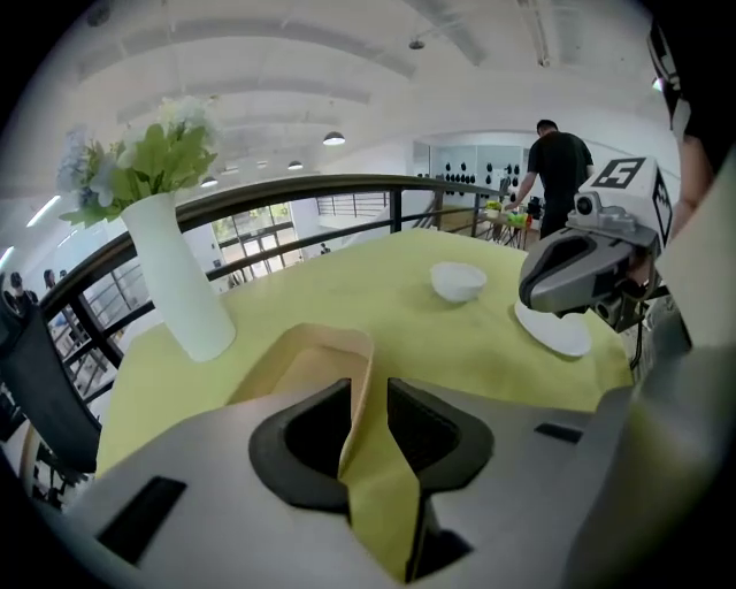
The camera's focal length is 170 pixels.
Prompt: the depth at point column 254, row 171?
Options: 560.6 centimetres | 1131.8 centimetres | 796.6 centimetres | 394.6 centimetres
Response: 394.6 centimetres

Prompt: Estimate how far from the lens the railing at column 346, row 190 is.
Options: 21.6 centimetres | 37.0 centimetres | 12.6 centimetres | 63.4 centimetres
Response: 63.4 centimetres

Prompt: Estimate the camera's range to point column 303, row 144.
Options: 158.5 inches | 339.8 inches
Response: 158.5 inches

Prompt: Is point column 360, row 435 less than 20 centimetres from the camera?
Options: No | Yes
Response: Yes

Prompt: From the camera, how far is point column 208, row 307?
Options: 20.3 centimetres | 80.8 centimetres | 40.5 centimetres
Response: 20.3 centimetres

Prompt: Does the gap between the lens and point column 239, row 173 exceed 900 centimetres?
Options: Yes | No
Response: No

